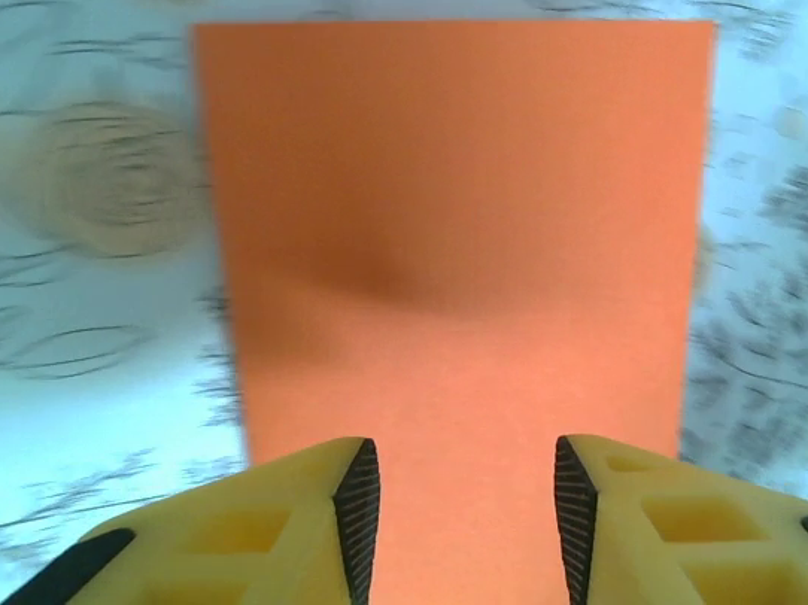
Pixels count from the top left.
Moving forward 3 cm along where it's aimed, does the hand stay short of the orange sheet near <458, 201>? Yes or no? Yes
